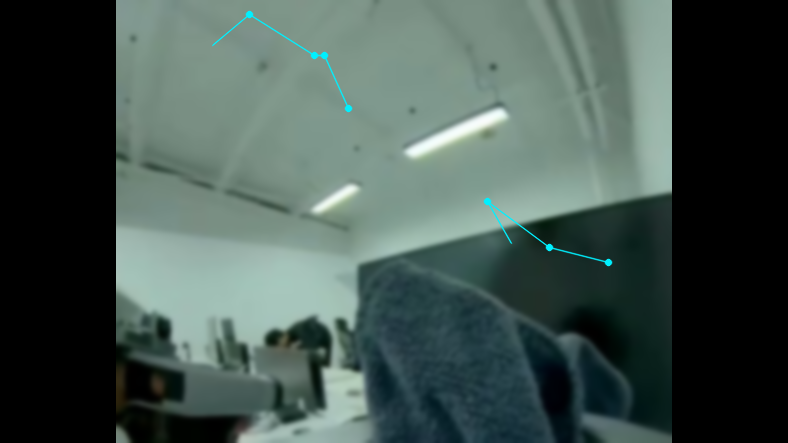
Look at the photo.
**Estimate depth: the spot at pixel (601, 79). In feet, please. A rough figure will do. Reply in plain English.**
7 ft from the camera.

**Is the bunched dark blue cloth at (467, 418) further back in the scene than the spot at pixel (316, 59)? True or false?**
false

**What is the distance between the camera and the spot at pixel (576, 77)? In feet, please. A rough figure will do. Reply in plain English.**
Close to 6 ft.

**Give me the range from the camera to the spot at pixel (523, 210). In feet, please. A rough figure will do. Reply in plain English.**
Its depth is about 11 ft.

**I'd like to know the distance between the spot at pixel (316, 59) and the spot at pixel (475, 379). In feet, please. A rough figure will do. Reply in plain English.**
That's roughly 10 ft.

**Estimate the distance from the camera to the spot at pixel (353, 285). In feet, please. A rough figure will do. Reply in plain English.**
About 19 ft.

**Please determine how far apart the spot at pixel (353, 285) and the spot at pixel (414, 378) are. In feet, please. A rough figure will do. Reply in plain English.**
They're about 20 ft apart.

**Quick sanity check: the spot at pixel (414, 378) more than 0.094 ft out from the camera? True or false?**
true

